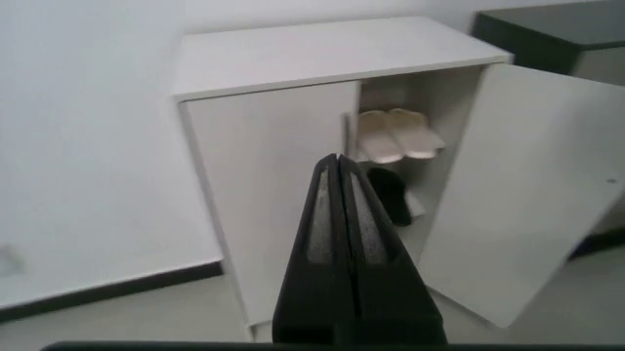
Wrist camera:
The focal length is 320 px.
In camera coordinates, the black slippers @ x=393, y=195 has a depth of 0.830 m.
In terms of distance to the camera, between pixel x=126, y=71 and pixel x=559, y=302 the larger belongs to pixel x=559, y=302.
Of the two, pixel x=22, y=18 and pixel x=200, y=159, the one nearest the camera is pixel x=200, y=159.
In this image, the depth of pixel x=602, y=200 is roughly 0.510 m.
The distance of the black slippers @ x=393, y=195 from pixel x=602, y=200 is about 0.409 m.
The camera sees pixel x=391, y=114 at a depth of 0.696 m.
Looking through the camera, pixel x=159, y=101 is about 0.669 m away.
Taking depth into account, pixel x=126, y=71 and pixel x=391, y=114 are 0.541 m apart.
